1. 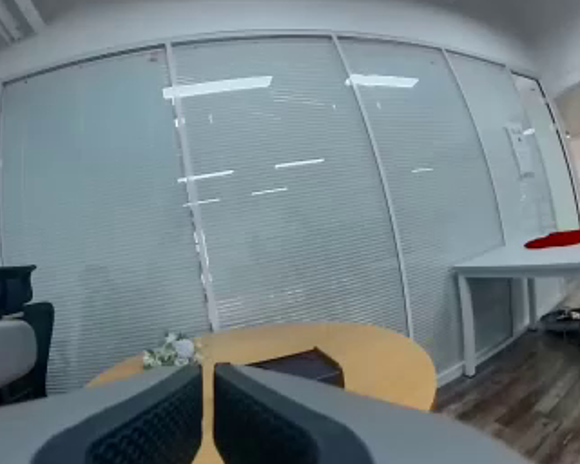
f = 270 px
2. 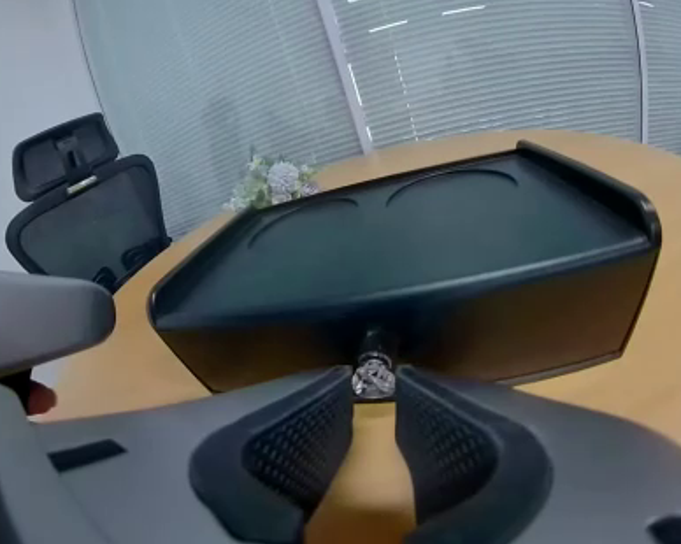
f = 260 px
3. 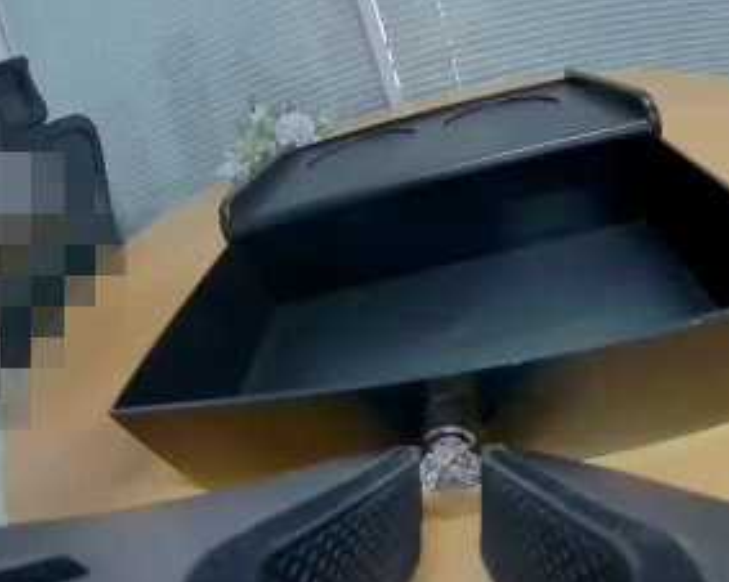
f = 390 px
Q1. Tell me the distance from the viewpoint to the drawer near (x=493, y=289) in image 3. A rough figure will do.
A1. 0.2 m.

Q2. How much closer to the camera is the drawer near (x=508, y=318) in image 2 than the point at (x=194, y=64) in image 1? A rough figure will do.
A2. 1.3 m.

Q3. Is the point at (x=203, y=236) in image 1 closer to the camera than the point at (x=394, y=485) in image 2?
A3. No.

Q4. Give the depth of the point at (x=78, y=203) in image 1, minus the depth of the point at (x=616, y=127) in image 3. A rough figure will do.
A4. 0.9 m.

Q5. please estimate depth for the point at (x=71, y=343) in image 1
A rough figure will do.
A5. 1.0 m.

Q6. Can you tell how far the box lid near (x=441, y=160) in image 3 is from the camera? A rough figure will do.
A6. 0.2 m.

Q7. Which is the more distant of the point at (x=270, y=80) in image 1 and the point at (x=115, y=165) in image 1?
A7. The point at (x=270, y=80) in image 1.

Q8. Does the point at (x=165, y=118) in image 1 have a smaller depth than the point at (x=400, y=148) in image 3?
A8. No.

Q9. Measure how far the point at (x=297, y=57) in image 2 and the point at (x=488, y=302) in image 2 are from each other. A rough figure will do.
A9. 0.9 m.

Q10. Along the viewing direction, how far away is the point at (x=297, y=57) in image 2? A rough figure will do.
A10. 0.7 m.

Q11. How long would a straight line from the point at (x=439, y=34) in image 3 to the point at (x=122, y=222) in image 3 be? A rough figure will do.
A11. 1.1 m.

